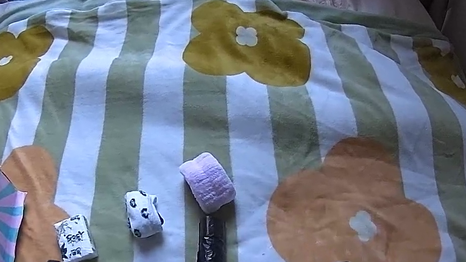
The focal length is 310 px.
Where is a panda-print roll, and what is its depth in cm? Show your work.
Location: (142, 213)
Edge pixels: (126, 216), (158, 211)
Size in pixels = √((158 − 126)² + (216 − 211)²) = 32 px
Real size ≈ 4.2 cm
Depth = focal length × real size ÷ size in pixels = 310 × 4.2 ÷ 32 = 40.7 cm
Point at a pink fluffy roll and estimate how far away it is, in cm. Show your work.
Location: (207, 182)
Edge pixels: (191, 192), (225, 171)
Size in pixels = √((225 − 191)² + (192 − 171)²) = 40 px
Real size ≈ 5.2 cm
Depth = focal length × real size ÷ size in pixels = 310 × 5.2 ÷ 40 = 40.3 cm
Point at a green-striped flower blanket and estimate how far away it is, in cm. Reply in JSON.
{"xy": [346, 118], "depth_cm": 46.8}
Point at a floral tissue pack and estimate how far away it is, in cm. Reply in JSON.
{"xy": [77, 240], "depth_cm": 38.9}
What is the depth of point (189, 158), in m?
0.463
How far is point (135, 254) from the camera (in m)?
0.399
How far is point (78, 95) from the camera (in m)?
0.516
